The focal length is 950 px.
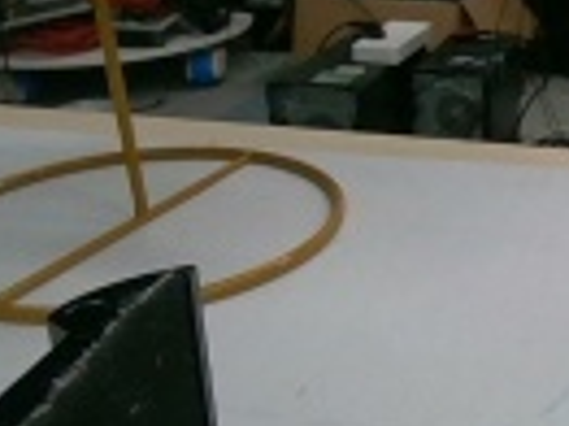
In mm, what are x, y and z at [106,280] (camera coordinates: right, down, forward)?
(-58, 24, 348)

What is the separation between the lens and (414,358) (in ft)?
0.91

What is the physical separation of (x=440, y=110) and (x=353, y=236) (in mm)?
1428

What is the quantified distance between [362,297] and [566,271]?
0.07m

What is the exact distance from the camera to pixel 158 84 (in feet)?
9.71

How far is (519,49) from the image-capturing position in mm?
1912

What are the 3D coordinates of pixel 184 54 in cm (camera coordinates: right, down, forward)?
(-26.4, -45.3, 290.4)

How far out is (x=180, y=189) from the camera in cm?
42.5

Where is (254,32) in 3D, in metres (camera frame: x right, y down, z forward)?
(-0.079, -0.588, 3.253)

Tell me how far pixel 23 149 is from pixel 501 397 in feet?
1.01

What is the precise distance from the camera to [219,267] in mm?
349

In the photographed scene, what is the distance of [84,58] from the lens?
2.70 m

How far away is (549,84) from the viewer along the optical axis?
8.938ft

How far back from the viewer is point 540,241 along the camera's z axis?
1.125ft

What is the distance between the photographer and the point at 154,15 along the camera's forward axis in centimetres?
293.2

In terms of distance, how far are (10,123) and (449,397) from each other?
13.56 inches

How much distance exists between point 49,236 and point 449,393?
0.614 ft
